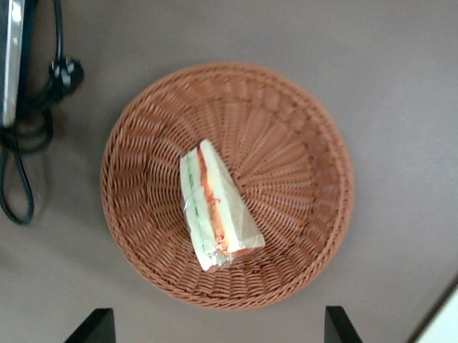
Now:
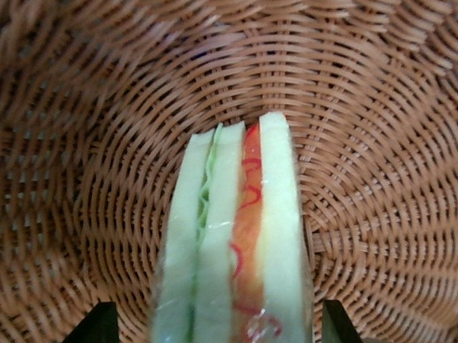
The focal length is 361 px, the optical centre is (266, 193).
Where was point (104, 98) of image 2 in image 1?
[144, 157]
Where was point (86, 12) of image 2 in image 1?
[132, 133]
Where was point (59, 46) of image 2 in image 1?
[127, 146]
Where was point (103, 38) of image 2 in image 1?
[138, 138]
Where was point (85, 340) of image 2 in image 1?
on the gripper
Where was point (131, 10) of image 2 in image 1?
[144, 126]
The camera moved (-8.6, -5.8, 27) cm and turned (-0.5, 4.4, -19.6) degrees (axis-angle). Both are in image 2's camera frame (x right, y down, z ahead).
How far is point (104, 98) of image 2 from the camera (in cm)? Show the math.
In image 1: (144, 157)
Lens distortion: small
Corrected for the turn = (144, 157) rotated by (0.5, -4.4, 19.6) degrees = (133, 108)
Parallax in x = 133 − 104 = 29 px
Pixels from centre = 133 − 266 = -133 px
Depth = (focal length × move right − pixels from centre × move ahead) ÷ parallax = (361 × (-8.6) − (-133) × 27) ÷ 29 = (-3104.6 − (-3591)) ÷ 29 = 486.4 ÷ 29 = 16.8 cm
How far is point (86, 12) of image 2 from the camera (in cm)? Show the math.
In image 1: (132, 133)
Lens distortion: small
Corrected for the turn = (132, 133) rotated by (0.5, -4.4, 19.6) degrees = (129, 80)
Parallax in y = 80 − 12 = 68 px
Pixels from centre = 80 − 193 = -113 px
Depth = (focal length × move down − pixels from centre × move ahead) ÷ parallax = (361 × (-5.8) − (-113) × 27) ÷ 68 = (-2093.8 − (-3051)) ÷ 68 = 957.2 ÷ 68 = 14.1 cm
